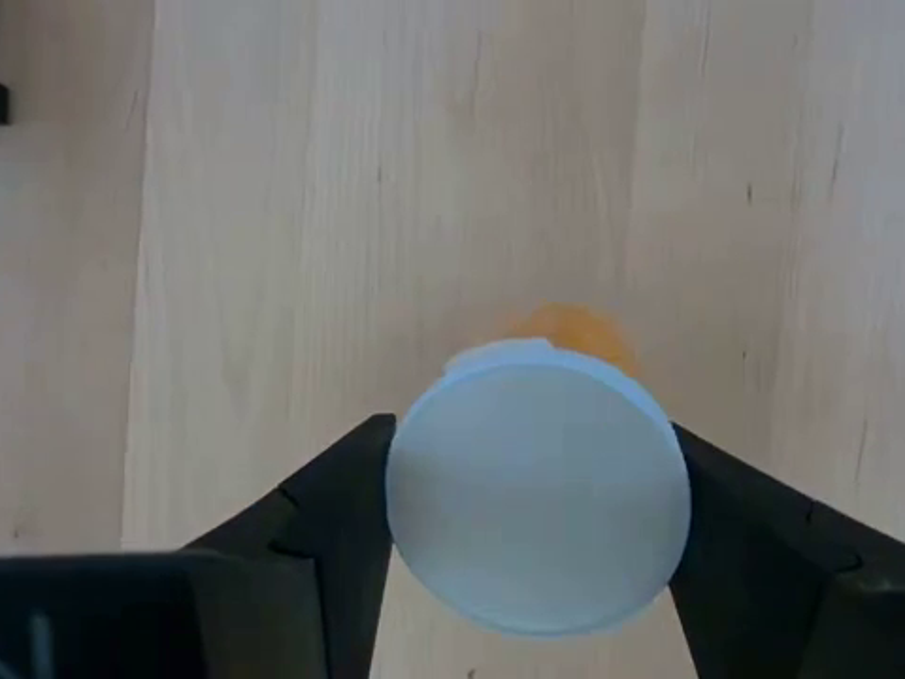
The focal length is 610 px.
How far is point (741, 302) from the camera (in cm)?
17.5
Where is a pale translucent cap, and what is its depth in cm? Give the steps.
Pixel: (540, 480)
Edge pixels: (538, 340), (538, 634)
Apparent size = 634 − 340 = 294 px
True size ≈ 4.4 cm
Depth = focal length × true size / apparent size = 610 × 4.4 / 294 = 9.1 cm
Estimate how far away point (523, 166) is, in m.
0.174
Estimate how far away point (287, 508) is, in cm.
7.1
